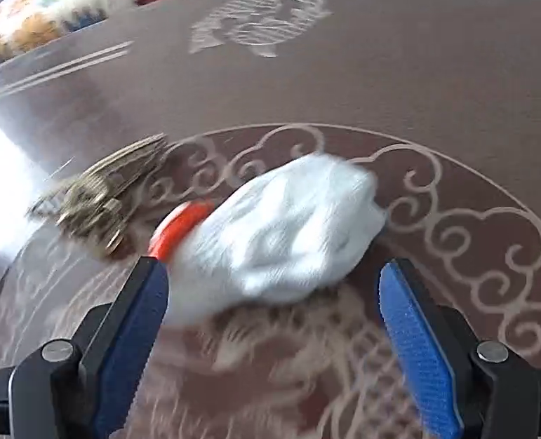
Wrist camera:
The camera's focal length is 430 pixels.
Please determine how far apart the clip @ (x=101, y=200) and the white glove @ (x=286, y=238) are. ~12.7 centimetres
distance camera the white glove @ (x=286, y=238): ~15.5 centimetres
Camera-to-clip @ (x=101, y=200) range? ~23.1 centimetres
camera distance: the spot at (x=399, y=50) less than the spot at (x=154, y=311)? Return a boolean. false
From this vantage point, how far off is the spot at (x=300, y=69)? ~25.9 centimetres
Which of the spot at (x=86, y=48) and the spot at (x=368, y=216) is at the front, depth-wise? the spot at (x=368, y=216)
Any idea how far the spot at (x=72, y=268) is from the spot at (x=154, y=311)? ~16.4 centimetres
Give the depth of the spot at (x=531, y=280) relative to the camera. ~15.5 centimetres
